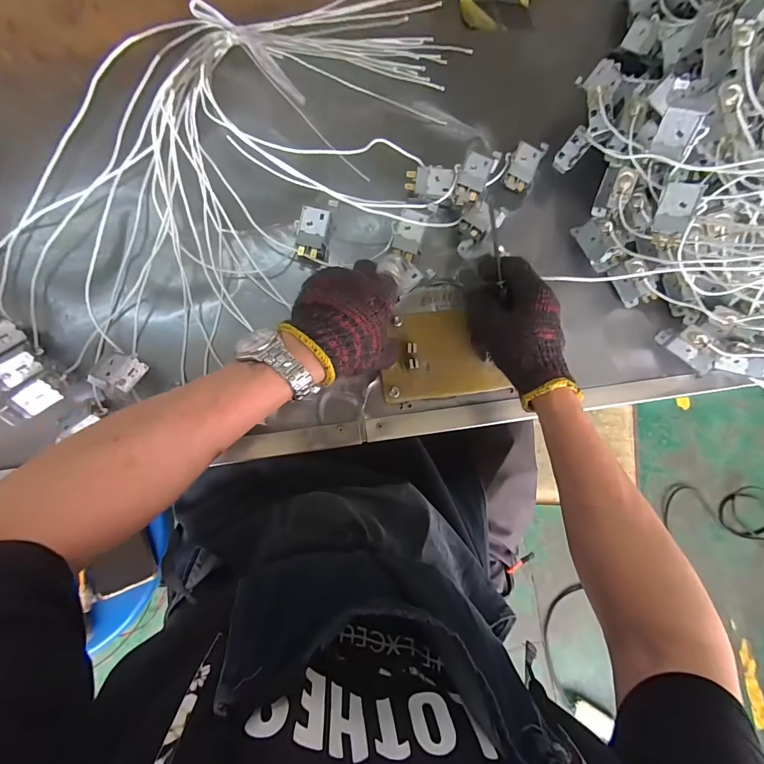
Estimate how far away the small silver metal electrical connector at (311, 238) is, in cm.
43.3
